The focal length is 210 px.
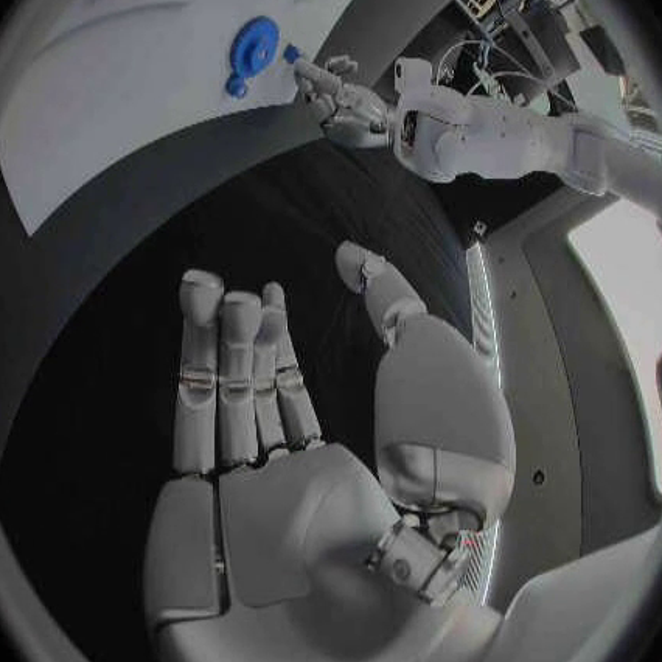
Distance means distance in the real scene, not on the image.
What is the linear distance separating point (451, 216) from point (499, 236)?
0.761 meters

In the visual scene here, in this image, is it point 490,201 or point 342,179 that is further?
point 490,201

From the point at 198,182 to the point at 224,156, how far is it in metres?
0.054

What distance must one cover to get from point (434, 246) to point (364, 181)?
37.39 inches

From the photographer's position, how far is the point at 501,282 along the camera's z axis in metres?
2.091

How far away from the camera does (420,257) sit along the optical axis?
1.564 metres

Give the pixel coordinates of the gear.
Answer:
(255, 47)

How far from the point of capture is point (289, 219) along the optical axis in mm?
856

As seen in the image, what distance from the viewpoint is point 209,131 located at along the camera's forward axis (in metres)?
0.192

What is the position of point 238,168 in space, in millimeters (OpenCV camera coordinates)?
(-169, -239, 318)

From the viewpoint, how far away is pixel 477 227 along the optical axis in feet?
7.877

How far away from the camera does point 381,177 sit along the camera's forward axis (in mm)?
1431

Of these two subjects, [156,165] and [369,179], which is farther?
[369,179]

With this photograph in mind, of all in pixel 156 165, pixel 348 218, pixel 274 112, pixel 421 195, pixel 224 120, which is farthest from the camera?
pixel 421 195

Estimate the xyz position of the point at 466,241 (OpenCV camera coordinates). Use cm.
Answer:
(198.3, -102.8, 258.0)

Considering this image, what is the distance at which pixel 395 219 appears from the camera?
1.427m

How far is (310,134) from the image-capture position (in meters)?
0.454

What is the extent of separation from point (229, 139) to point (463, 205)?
10.027 ft
